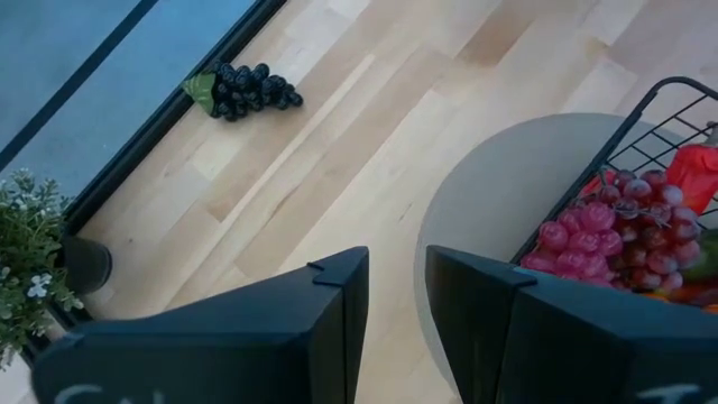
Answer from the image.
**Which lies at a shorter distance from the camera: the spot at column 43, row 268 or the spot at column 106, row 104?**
The spot at column 43, row 268

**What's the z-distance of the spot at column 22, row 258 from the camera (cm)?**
32.7 centimetres

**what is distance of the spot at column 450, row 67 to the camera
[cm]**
45.4 centimetres

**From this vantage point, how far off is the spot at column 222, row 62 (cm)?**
44.4 centimetres

